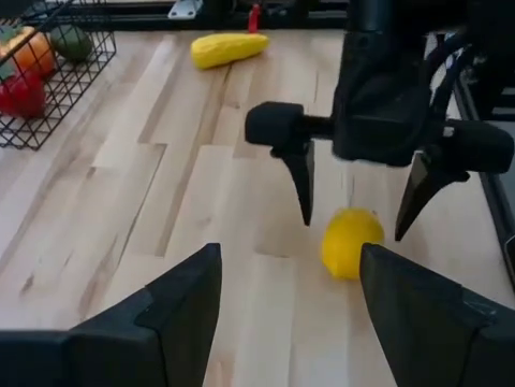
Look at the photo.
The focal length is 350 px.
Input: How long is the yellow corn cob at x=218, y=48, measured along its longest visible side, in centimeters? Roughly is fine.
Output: Roughly 12 centimeters.
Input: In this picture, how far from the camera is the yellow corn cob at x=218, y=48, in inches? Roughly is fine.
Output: Roughly 20 inches.
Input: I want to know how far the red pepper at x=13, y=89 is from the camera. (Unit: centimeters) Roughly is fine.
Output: Roughly 45 centimeters.
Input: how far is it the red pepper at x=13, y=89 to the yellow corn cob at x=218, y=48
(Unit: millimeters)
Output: Roughly 281 millimeters.
